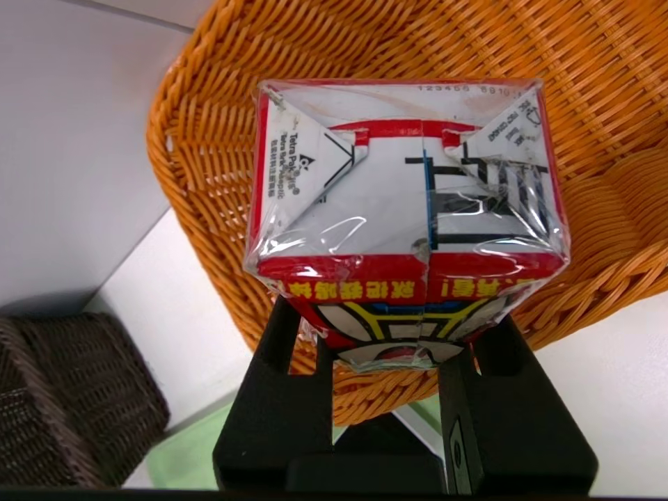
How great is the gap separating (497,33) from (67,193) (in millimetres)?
274

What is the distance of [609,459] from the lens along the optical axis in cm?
23.5

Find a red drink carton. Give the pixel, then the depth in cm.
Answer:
[408, 209], 6.1 cm

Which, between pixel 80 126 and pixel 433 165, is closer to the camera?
pixel 433 165

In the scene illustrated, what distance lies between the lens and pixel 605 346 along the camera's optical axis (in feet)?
0.748

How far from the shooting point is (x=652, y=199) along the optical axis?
0.164 meters

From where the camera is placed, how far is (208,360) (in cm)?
40.3

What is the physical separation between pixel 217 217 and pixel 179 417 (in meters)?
0.274

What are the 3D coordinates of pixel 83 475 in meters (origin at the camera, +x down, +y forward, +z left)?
(0.174, 0.347, 0.194)

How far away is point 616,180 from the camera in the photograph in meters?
0.193

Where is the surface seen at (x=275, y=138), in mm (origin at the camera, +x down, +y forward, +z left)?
(-16, 67, 9)

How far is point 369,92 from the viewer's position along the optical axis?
68 mm

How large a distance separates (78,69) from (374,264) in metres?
0.215

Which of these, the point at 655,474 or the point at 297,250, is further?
the point at 655,474

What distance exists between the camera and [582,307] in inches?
6.10

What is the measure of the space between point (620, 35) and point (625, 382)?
16.7 cm

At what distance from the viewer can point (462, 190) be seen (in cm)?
6.1

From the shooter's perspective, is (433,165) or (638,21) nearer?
(433,165)
